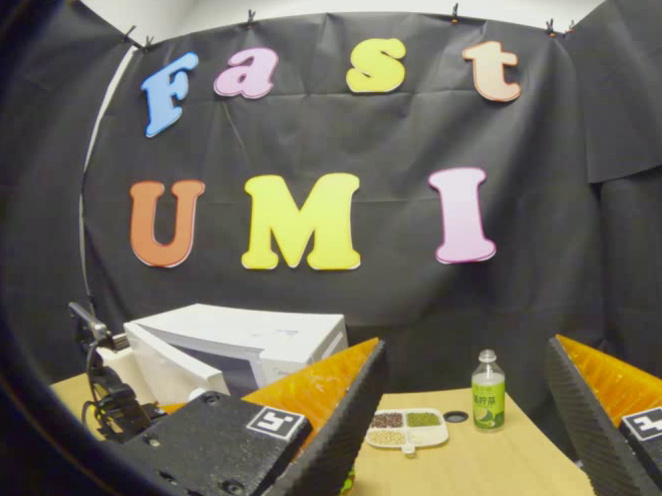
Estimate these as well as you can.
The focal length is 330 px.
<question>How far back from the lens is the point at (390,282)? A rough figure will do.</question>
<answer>Estimated at 0.84 meters.</answer>
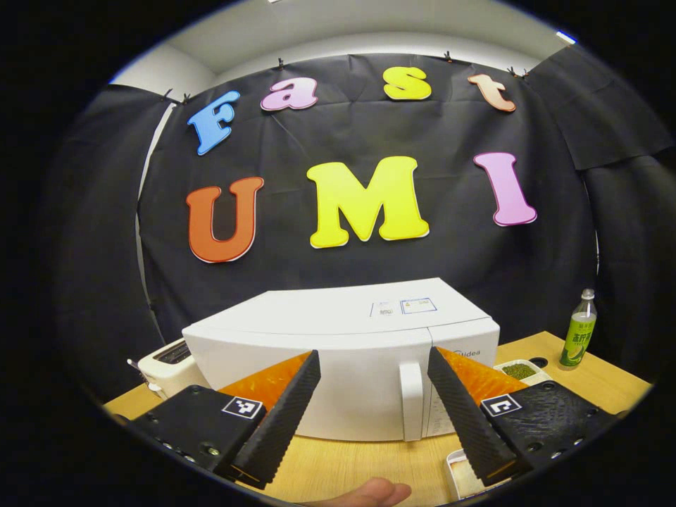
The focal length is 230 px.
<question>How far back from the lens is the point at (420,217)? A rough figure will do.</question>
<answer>Estimated at 0.64 meters.</answer>
